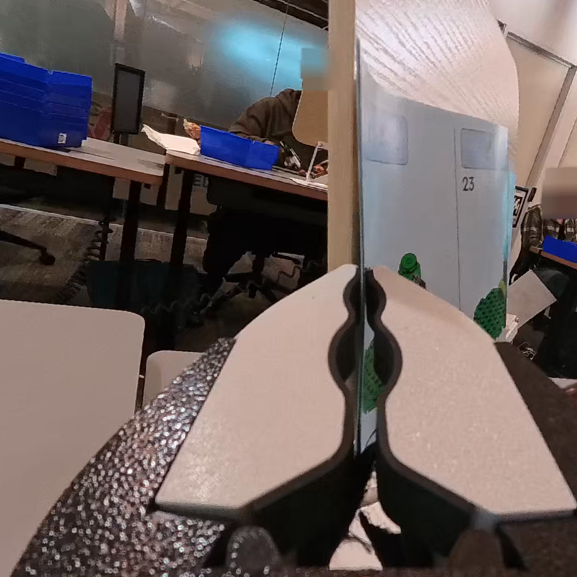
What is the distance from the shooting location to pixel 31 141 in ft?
4.791

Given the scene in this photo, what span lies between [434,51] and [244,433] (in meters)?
0.179

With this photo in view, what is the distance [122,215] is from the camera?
147.31 inches

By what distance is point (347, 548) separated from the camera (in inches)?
11.99

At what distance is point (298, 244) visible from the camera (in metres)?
1.855

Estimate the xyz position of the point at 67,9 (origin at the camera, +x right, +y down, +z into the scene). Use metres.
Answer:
(-1.363, -1.801, 3.202)

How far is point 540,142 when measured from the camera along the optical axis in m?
4.257

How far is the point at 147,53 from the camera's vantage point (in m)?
3.372

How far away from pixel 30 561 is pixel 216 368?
1.55 inches

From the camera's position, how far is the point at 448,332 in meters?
0.093

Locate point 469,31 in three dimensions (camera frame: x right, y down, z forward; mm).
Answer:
(95, -132, 217)

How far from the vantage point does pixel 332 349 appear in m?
0.093

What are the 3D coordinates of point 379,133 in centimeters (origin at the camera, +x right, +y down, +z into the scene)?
(3.2, -5.1, 14.4)

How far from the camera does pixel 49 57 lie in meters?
3.272
